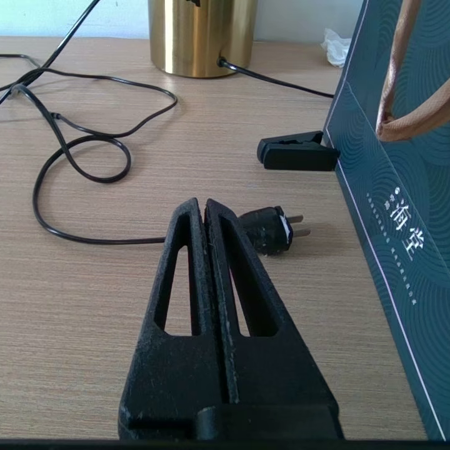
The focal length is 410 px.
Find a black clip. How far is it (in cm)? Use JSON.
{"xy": [293, 152], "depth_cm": 33.5}
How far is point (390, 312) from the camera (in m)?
0.235
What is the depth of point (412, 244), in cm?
21.9
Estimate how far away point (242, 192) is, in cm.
32.4
